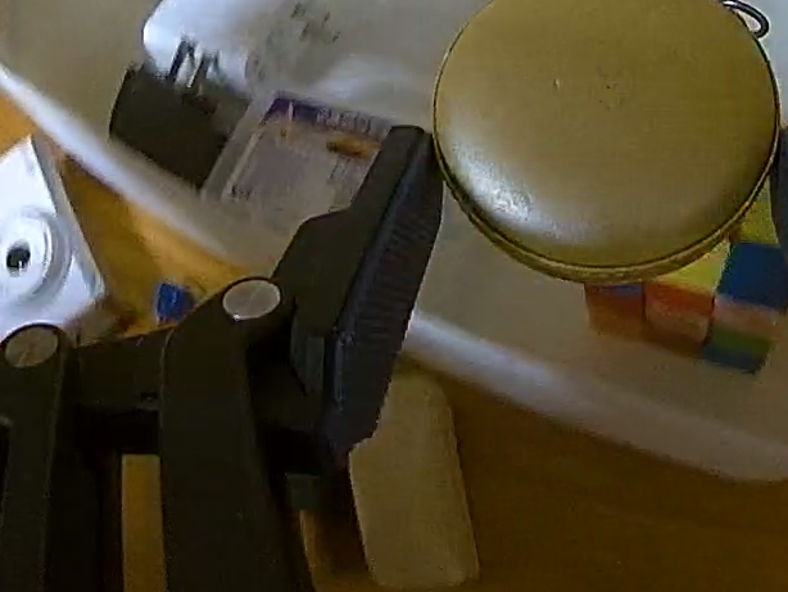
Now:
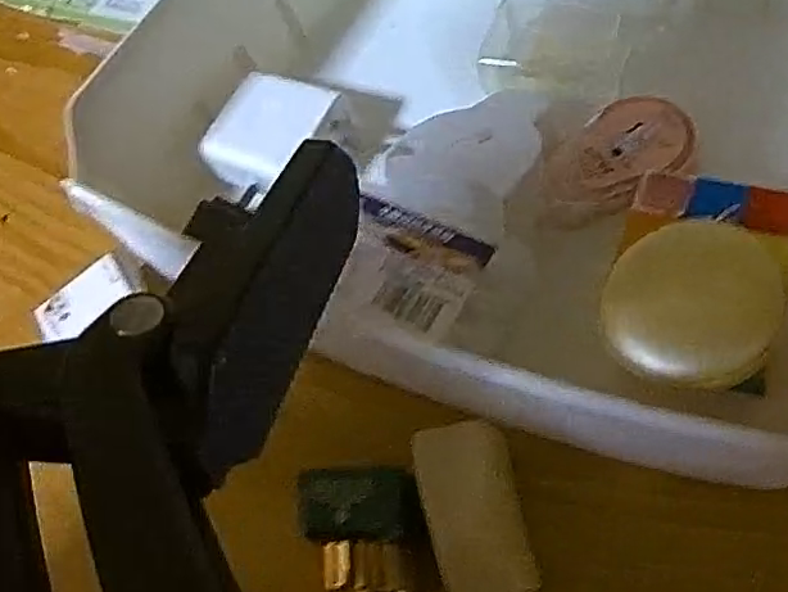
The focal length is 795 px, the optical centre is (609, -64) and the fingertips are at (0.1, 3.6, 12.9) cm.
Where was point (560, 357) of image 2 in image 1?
[519, 307]
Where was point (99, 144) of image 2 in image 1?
[24, 16]
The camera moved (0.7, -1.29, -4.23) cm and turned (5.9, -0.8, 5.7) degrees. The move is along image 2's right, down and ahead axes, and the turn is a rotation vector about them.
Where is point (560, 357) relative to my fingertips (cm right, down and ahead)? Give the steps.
Same point in image 1: (519, 307)
Lens distortion: too large to triangulate
Estimated depth ≈ 25.4 cm
Right of the camera ≈ -1.8 cm
Down from the camera ≈ 14.9 cm
Offset = (right, down, depth) - fingertips = (-1.8, 14.9, 25.4) - (0.1, 3.6, 12.9) = (-1.9, 11.3, 12.5) cm
Between the fingers? no
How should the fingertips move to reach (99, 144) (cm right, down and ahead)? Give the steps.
Same point in image 1: (24, 16)
Lens distortion: too large to triangulate
Estimated depth ≈ 27.2 cm
Right of the camera ≈ -21.2 cm
Down from the camera ≈ 8.6 cm
Offset = (right, down, depth) - fingertips = (-21.2, 8.6, 27.2) - (0.1, 3.6, 12.9) = (-21.3, 5.0, 14.3) cm
Between the fingers? no
